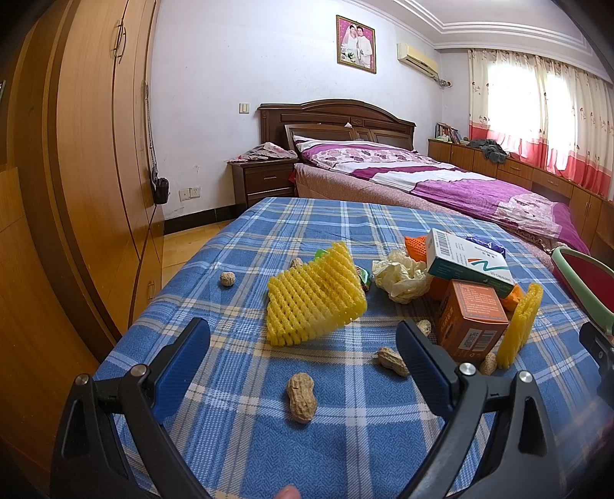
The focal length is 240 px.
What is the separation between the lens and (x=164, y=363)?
0.224ft

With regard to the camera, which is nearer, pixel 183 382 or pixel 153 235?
pixel 183 382

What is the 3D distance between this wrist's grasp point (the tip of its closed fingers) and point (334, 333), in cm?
6.0

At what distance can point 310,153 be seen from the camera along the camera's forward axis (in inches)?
68.91

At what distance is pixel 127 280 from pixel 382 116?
2.808 metres

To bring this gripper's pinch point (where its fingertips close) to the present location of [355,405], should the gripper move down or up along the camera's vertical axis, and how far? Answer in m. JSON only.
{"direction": "down", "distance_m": 0.060}

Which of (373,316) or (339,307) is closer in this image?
(339,307)

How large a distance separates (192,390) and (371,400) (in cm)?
11.8

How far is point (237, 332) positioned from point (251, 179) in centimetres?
159.3

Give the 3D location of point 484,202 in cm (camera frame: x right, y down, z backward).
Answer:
(72.9, -20.7, -73.6)

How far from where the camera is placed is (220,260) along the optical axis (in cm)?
27.5

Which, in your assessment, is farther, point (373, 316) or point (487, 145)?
point (487, 145)

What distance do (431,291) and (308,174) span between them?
151.9 cm

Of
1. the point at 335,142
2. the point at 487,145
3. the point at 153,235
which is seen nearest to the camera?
the point at 153,235

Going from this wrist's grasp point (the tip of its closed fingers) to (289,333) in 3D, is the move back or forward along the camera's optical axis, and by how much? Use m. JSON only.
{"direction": "forward", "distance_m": 0.027}

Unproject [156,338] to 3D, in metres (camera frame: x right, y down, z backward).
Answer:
(-0.125, 0.072, -0.162)

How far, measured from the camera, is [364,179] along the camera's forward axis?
127.6 cm

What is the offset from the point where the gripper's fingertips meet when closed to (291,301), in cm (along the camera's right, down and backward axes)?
(-0.9, 0.2, -4.7)

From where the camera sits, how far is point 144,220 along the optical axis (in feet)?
2.904

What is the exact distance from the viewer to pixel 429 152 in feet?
9.858

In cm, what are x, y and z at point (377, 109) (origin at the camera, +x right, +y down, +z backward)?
(82.4, -162.9, -220.5)

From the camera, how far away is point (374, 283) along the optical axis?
23.8 centimetres

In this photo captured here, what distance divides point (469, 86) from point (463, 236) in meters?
3.776

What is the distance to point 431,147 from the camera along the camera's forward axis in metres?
2.956

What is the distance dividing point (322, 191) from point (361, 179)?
0.290 meters

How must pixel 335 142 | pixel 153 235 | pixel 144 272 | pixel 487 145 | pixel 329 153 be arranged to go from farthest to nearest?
pixel 487 145, pixel 335 142, pixel 329 153, pixel 153 235, pixel 144 272

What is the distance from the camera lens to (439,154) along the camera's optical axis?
2.853 meters
